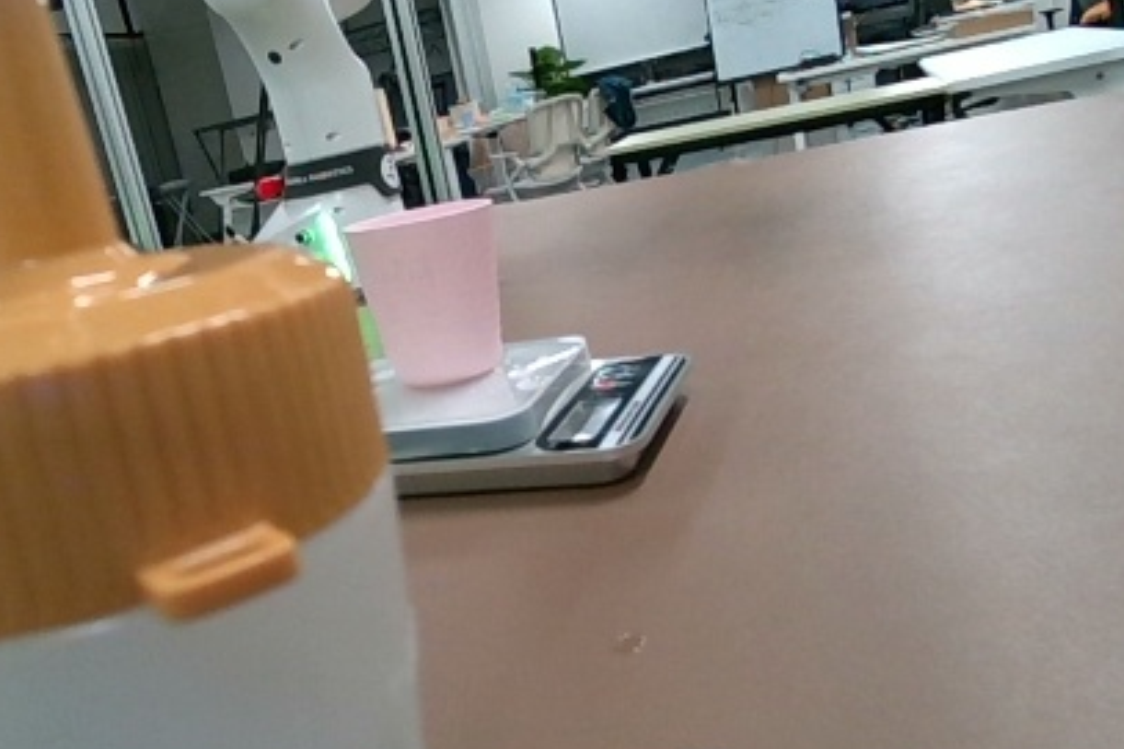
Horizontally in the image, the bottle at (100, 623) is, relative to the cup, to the left.
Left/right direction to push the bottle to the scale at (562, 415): right.
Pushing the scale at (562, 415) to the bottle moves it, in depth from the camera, closer
